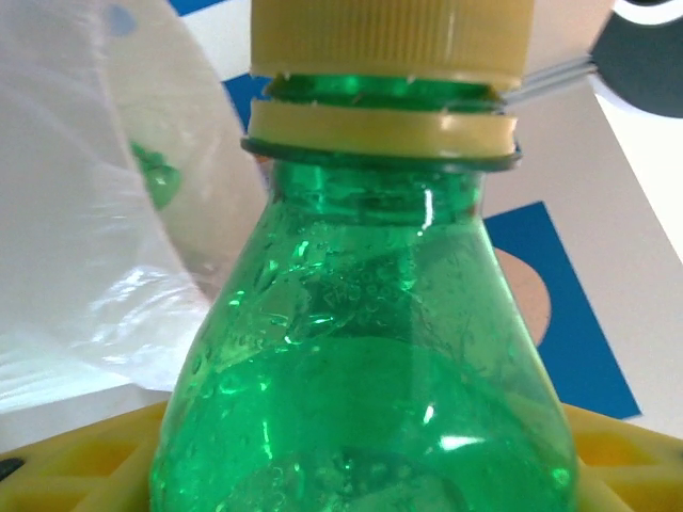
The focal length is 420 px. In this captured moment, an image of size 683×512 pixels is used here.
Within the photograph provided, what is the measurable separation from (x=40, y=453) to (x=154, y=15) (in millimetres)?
324

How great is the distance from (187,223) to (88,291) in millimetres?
256

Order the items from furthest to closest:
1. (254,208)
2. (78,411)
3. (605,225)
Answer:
(605,225)
(78,411)
(254,208)

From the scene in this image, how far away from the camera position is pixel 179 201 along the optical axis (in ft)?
1.363

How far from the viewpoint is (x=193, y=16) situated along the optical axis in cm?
52.8

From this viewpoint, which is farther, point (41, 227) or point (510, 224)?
point (510, 224)

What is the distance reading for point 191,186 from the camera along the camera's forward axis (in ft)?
1.360

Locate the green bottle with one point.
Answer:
[359, 362]

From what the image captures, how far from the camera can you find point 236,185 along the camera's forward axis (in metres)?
0.420

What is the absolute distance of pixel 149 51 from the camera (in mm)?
329

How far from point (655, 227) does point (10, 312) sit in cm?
95.0

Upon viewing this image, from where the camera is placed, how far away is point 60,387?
9.50 inches

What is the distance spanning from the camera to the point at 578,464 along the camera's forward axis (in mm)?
61

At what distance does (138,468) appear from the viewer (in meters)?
0.062

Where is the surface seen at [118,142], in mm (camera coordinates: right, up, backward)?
(-89, 45, -166)

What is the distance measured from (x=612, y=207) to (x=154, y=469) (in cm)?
92.4

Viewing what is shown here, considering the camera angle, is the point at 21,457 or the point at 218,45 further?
the point at 218,45

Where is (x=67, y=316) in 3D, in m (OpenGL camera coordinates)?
(-0.112, -0.025, -0.169)
